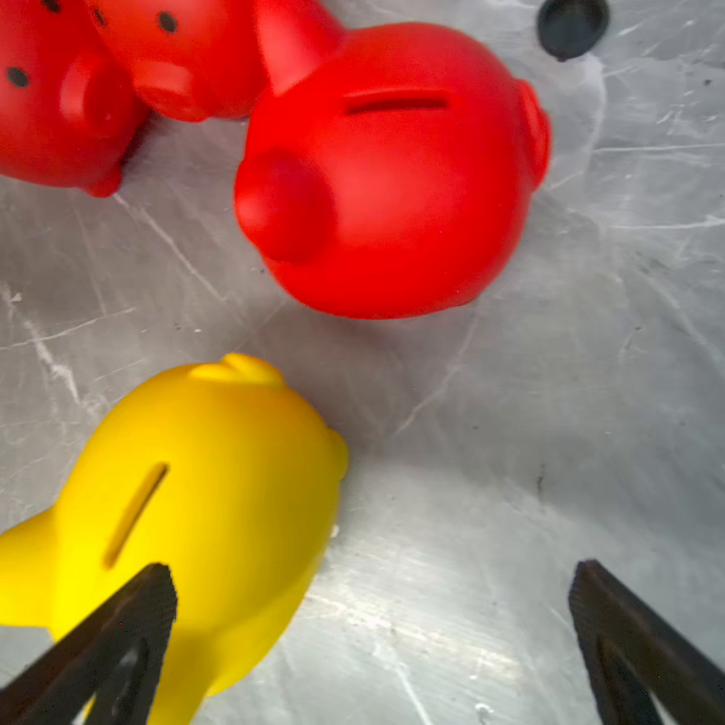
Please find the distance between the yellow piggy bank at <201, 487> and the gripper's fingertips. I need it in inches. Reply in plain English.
Straight-line range from the fingertips to the yellow piggy bank at <201, 487>: 2.4 in.

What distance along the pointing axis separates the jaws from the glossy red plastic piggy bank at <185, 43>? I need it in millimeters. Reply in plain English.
In the pointing direction, the distance still to close between the jaws and the glossy red plastic piggy bank at <185, 43> is 152 mm.

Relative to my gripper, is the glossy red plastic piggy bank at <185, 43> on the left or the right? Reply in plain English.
To reach the glossy red plastic piggy bank at <185, 43>, the hand has to go left.

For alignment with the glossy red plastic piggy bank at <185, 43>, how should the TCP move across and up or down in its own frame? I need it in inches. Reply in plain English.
The sideways and vertical offset from the gripper's axis to the glossy red plastic piggy bank at <185, 43> is 3.3 in left and 4.8 in up.

